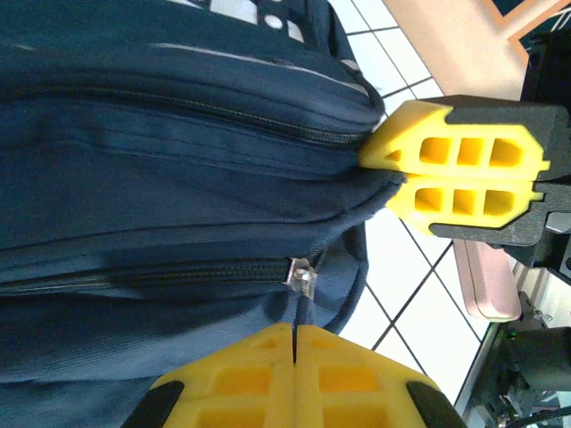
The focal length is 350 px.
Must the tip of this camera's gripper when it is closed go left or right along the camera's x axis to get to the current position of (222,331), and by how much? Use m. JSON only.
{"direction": "left", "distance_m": 0.023}

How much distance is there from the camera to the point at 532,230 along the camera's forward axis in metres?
0.135

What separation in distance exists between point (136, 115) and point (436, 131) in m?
0.107

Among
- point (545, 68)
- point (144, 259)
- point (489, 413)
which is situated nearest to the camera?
point (144, 259)

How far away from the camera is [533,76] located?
15.5 cm

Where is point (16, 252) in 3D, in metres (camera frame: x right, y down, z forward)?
(-0.080, 0.011, 0.105)

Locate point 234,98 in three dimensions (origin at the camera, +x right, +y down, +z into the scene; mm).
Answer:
(-17, -40, 121)

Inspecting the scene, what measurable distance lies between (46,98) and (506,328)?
483 mm

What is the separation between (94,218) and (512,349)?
1.449ft

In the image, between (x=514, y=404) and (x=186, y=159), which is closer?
(x=186, y=159)

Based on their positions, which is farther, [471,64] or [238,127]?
[471,64]

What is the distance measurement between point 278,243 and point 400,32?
582 millimetres

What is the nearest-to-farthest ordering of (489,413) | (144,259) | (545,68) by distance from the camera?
(144,259), (545,68), (489,413)

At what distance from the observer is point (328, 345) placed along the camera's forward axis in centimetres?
7.9

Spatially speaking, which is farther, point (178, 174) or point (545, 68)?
point (545, 68)

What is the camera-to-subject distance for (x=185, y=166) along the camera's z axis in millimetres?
125

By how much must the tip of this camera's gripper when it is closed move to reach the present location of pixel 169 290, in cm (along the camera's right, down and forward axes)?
(-4.1, -0.9, 2.7)

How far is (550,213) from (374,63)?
416mm

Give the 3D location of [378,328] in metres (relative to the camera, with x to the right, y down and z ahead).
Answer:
(0.085, 0.101, 0.316)

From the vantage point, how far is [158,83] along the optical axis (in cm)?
11.7

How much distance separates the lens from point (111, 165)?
4.73 inches

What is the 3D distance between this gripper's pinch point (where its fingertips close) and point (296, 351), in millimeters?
19

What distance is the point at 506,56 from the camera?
556 millimetres

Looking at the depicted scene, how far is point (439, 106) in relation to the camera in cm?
12.7

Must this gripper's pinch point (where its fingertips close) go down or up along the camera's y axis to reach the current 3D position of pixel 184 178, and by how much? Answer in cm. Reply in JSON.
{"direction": "up", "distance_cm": 4.7}

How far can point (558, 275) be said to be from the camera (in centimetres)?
15.8
